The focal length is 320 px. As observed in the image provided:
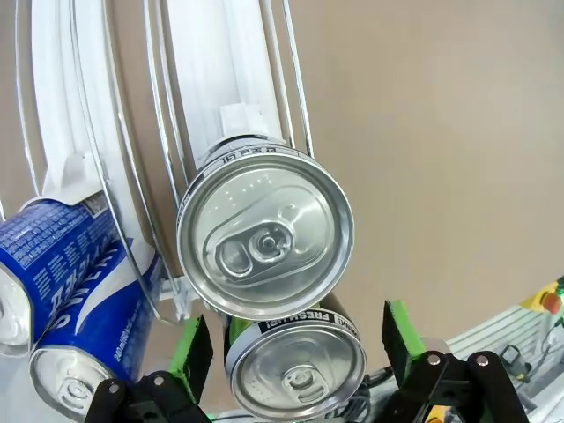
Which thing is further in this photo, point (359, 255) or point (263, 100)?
point (359, 255)

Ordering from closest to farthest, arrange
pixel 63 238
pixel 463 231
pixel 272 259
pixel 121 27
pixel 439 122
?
pixel 272 259, pixel 63 238, pixel 121 27, pixel 439 122, pixel 463 231

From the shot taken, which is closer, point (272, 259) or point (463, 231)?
point (272, 259)

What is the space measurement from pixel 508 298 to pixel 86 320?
438 millimetres

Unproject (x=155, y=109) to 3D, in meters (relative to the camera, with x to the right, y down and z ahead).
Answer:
(-0.091, -0.076, 0.208)

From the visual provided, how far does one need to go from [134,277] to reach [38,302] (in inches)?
3.10

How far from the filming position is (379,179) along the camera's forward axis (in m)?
0.255

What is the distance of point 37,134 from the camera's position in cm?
19.3

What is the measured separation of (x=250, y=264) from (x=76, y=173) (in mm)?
184

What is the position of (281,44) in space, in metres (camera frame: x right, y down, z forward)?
(-0.001, -0.126, 0.212)

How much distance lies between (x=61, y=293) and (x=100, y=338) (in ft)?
0.092

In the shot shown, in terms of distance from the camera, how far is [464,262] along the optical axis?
11.72 inches

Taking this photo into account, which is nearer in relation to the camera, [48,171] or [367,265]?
[48,171]

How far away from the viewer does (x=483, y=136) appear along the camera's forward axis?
263 millimetres

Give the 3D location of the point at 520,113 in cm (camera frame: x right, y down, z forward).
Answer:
(25.5, -11.1, 26.4)

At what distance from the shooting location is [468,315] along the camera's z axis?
1.057ft

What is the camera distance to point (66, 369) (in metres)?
0.101

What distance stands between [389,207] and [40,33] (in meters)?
0.325

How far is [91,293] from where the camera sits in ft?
0.465

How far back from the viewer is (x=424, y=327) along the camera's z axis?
311 millimetres

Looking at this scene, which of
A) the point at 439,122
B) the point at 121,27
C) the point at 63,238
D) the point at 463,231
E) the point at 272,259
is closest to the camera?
the point at 272,259

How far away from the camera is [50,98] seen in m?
0.185

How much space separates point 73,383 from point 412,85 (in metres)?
0.301
